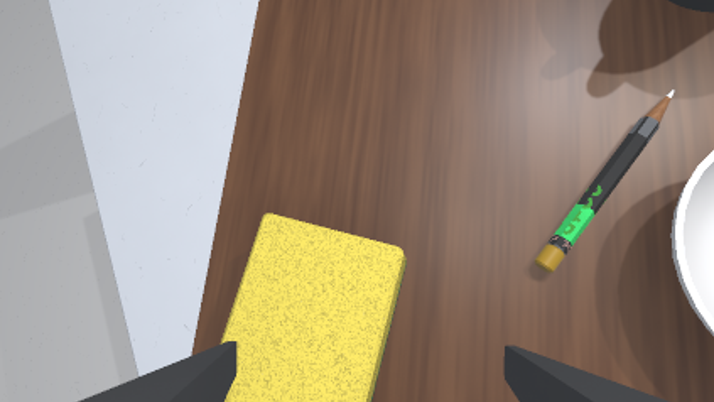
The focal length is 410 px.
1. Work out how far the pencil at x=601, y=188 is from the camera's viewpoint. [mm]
217
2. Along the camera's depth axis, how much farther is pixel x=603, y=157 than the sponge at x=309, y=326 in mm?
36
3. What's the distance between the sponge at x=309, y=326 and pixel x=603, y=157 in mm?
181
